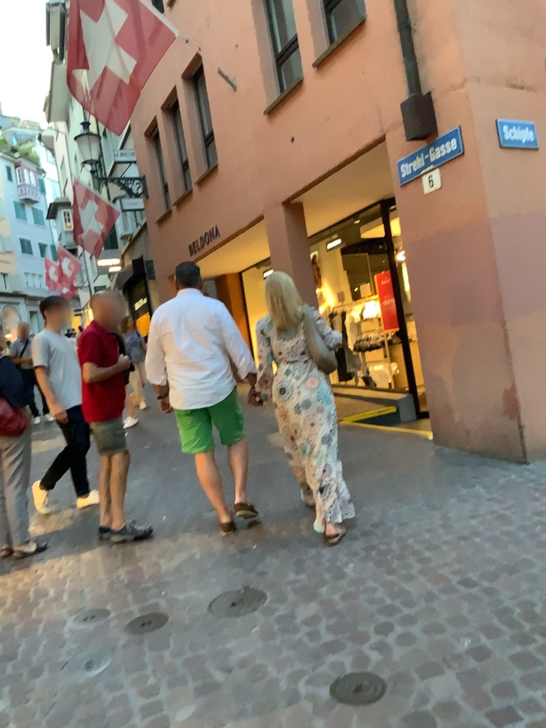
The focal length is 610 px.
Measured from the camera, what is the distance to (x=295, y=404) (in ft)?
12.1

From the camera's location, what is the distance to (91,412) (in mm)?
4176

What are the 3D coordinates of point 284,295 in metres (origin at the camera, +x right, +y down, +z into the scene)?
(0.08, -0.38, 3.78)

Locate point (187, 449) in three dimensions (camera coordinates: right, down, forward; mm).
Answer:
(-548, 608, 3949)

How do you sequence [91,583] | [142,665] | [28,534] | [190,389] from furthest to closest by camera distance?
1. [28,534]
2. [190,389]
3. [91,583]
4. [142,665]

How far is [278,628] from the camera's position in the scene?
263 cm

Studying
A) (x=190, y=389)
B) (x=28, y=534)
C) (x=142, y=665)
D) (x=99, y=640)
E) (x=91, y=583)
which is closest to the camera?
(x=142, y=665)

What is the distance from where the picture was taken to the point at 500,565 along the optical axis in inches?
114

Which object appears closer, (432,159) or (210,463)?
(210,463)

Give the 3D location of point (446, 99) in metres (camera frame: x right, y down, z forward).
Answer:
(1.33, -1.95, 4.60)

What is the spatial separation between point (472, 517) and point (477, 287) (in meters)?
1.81

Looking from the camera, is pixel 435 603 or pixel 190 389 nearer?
pixel 435 603

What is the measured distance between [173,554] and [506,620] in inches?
78.8

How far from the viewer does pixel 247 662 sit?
2402 mm

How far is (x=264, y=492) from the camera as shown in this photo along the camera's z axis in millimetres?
4750

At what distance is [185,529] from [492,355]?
2559 millimetres

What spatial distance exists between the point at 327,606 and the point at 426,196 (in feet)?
10.7

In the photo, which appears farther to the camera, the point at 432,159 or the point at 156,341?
the point at 432,159

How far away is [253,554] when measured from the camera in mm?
3520

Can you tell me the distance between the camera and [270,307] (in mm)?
3824

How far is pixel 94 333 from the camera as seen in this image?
417 centimetres

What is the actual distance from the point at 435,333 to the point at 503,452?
1080 millimetres

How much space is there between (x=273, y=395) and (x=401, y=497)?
118 centimetres
